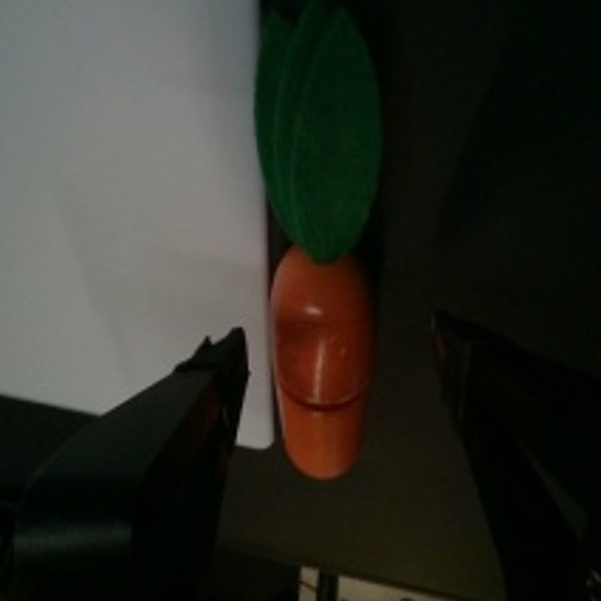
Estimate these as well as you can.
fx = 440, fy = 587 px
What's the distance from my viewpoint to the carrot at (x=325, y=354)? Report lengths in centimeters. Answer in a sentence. Along the camera's viewing axis, the carrot at (x=325, y=354) is 12.8 cm out.
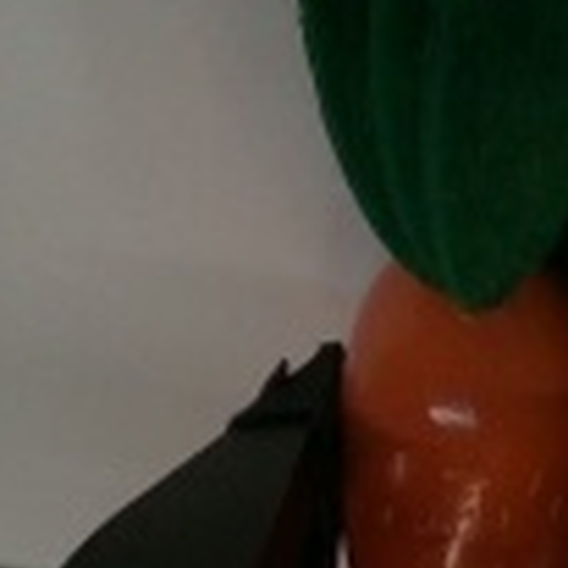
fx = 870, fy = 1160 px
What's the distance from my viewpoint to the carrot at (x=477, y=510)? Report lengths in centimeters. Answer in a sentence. Along the camera's viewing axis, the carrot at (x=477, y=510) is 10.2 cm out.
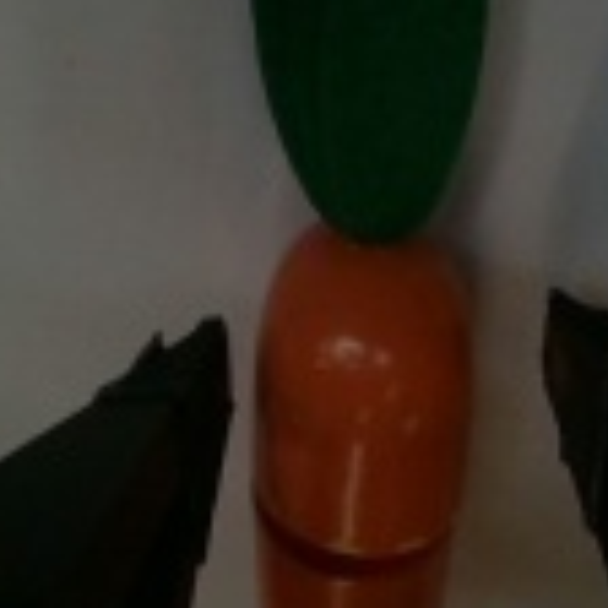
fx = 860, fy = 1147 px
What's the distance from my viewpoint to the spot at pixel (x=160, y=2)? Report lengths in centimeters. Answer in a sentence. Along the camera's viewing axis, the spot at pixel (x=160, y=2) is 15.6 cm out.
